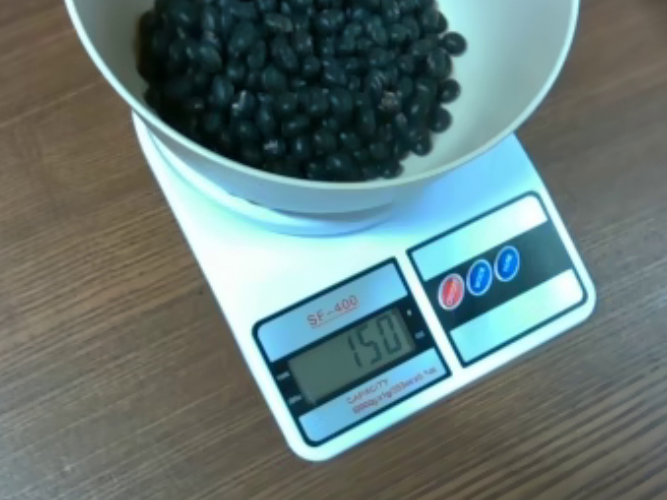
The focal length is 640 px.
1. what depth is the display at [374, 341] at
Looks like 26.6 cm.
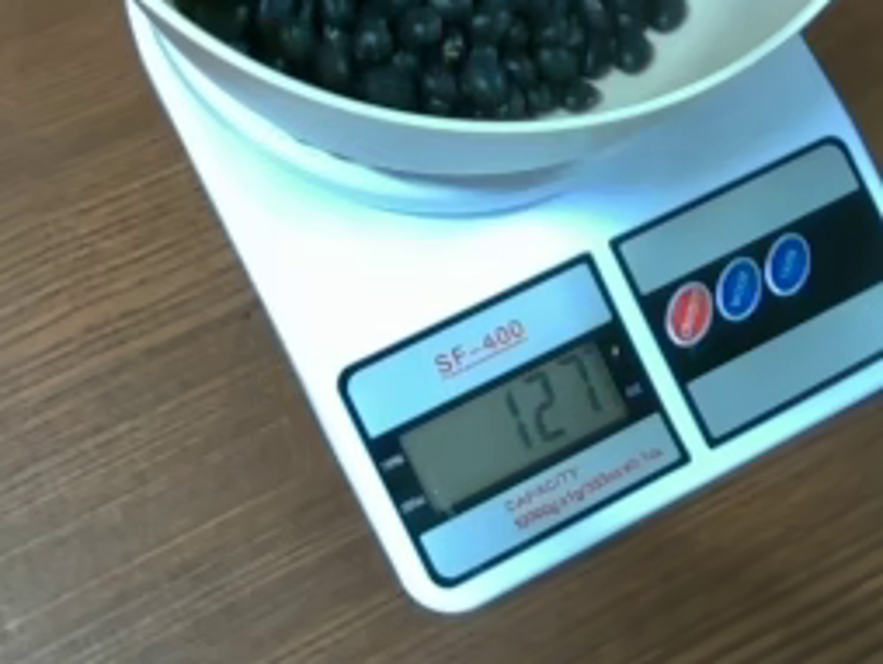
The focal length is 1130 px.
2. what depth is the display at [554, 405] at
Looks like 26.7 cm.
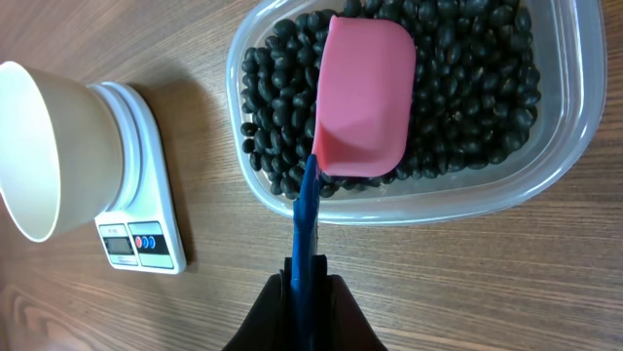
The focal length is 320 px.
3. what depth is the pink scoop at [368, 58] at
Looks like 13.3 cm.
